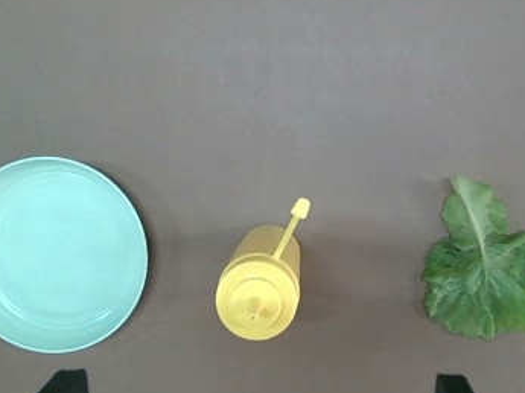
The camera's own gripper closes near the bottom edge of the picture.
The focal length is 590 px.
1. left shift needed to align gripper with the yellow squeeze bottle?
A. Yes
B. No
A.
2. If the hand keeps moving straight where it points, how far until the fingertips are level with the yellow squeeze bottle?
A. 26 cm
B. 12 cm
A.
3. Operator question: is the lettuce leaf on the right of the gripper?
A. No
B. Yes
B.
